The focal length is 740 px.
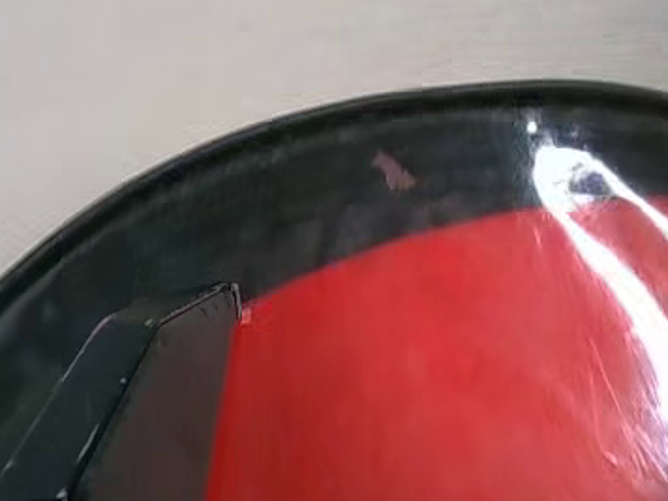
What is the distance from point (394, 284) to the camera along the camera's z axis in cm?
10.9

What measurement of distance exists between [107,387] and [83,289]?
2.00 inches

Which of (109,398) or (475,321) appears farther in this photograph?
(475,321)

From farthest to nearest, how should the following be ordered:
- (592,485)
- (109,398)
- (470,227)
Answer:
(470,227)
(592,485)
(109,398)

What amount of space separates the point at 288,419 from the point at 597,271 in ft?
0.160

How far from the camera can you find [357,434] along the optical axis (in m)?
0.099

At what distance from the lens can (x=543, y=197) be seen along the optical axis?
113mm

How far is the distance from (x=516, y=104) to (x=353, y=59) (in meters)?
0.044

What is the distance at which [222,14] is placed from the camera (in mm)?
165

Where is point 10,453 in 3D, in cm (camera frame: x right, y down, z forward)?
(-2.7, 1.7, 6.5)

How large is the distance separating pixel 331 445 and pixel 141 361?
0.035 metres

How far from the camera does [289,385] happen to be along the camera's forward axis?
10.4 cm

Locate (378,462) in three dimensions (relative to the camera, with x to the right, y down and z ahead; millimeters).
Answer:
(6, 28, 97)

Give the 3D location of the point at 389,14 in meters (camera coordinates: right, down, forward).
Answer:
(0.012, -0.051, 0.157)

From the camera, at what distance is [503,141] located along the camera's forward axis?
120 millimetres

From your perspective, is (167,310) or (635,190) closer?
(167,310)

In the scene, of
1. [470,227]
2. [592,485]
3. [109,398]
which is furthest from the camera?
[470,227]

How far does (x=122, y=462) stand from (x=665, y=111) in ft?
0.317

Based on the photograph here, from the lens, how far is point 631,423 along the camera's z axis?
0.308 ft

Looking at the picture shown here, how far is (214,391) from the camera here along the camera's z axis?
3.90 inches

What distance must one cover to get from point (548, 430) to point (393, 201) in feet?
0.146

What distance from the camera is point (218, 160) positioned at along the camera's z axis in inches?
4.88

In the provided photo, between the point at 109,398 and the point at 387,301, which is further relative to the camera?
the point at 387,301
